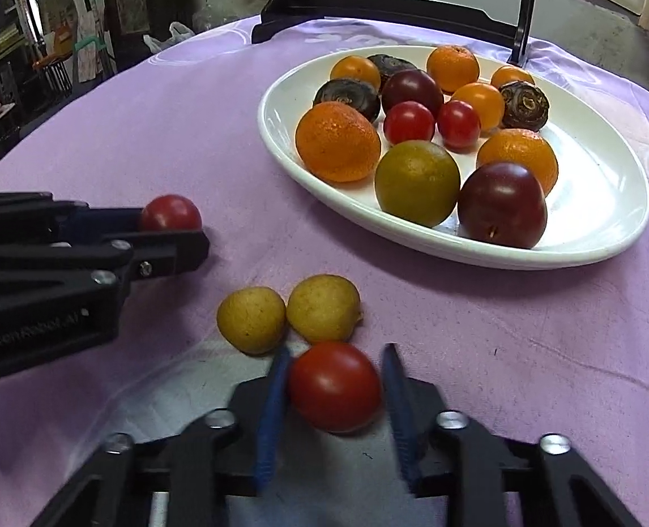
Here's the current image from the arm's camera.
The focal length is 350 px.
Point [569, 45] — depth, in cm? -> About 63.4cm
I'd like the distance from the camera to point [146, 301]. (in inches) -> About 6.0in
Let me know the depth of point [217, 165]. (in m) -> About 0.212m
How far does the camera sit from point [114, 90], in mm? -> About 331mm
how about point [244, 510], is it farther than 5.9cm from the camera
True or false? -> True
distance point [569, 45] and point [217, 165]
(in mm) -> About 1000mm
